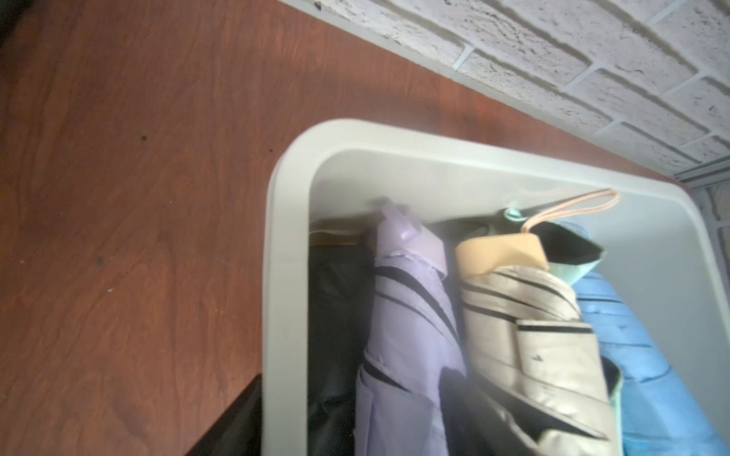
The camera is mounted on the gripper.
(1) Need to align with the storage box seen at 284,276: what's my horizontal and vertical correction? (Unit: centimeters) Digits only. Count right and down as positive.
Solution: (-2.4, -4.1)
